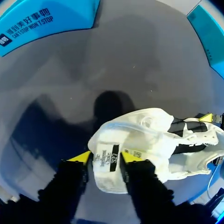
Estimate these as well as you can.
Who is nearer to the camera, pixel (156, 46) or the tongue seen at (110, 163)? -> the tongue seen at (110, 163)
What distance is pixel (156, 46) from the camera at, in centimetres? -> 17.4 cm
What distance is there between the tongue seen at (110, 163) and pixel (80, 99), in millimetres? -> 117 mm
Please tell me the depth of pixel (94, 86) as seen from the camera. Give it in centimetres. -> 16.7 cm
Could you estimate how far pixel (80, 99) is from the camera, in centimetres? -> 16.5 cm
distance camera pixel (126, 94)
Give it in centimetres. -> 17.1 cm
